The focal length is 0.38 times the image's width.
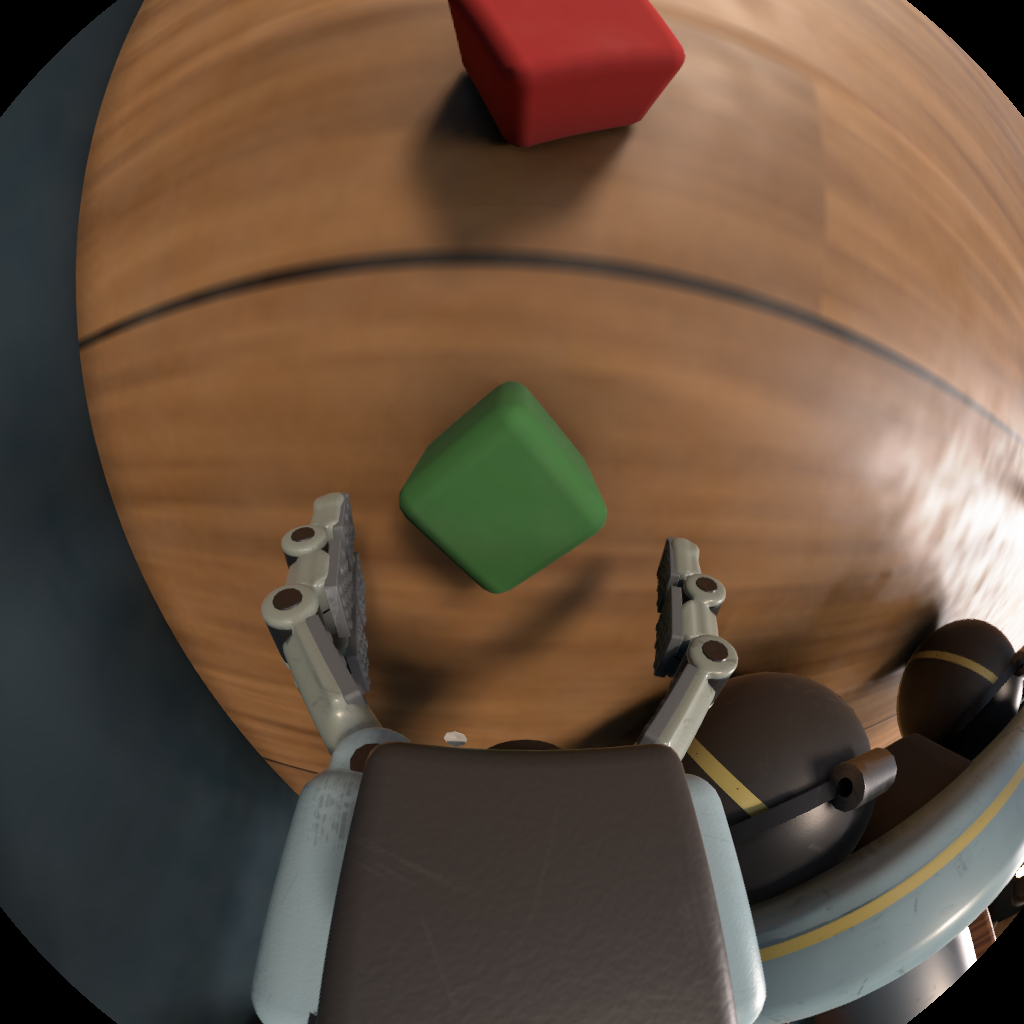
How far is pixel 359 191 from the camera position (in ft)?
0.37

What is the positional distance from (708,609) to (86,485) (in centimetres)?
36.3

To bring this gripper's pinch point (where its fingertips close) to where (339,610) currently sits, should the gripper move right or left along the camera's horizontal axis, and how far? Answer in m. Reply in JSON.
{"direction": "left", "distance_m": 0.044}

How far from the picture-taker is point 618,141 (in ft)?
0.34

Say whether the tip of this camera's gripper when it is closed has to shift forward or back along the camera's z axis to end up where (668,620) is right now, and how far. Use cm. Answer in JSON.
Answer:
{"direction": "back", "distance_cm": 4.0}

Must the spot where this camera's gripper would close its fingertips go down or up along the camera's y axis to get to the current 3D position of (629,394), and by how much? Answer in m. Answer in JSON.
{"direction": "up", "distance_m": 0.065}

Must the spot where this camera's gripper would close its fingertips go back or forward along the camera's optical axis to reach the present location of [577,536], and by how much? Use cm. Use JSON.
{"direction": "back", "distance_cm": 1.9}

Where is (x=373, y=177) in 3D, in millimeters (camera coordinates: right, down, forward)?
(-57, -137, 111)

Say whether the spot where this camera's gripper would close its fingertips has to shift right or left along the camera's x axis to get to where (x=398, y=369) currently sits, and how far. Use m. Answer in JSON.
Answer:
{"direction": "left", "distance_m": 0.047}

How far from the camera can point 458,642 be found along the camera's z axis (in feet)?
0.74

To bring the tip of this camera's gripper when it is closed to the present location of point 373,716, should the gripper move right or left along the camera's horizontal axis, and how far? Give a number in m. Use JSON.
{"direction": "left", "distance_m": 0.026}

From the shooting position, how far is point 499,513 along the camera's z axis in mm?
122

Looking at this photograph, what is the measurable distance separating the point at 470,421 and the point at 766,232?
16.0 centimetres

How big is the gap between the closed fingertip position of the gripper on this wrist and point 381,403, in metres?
0.09

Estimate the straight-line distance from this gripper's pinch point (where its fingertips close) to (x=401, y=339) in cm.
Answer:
9.7

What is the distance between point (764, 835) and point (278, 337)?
1.089 ft

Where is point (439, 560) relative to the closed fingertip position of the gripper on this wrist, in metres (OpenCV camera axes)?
(-0.037, 0.010, 0.053)

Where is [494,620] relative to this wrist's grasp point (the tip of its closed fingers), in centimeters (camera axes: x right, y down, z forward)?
(-0.9, 4.7, 7.3)

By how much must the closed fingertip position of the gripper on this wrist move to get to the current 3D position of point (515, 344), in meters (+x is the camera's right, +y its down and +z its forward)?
(0.002, -0.083, 0.003)

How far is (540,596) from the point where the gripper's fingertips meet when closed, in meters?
0.07
